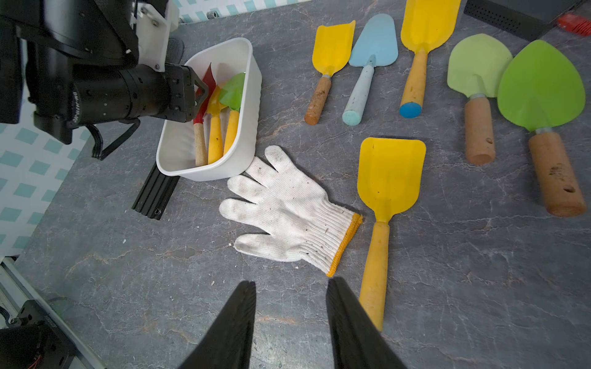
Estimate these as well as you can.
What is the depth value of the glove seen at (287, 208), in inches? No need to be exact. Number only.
12
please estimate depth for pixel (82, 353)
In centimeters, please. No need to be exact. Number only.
34
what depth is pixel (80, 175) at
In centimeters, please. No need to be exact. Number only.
53
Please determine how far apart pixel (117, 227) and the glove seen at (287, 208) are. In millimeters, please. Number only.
368
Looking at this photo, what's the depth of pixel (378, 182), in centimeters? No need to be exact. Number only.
26
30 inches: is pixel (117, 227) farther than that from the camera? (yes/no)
no
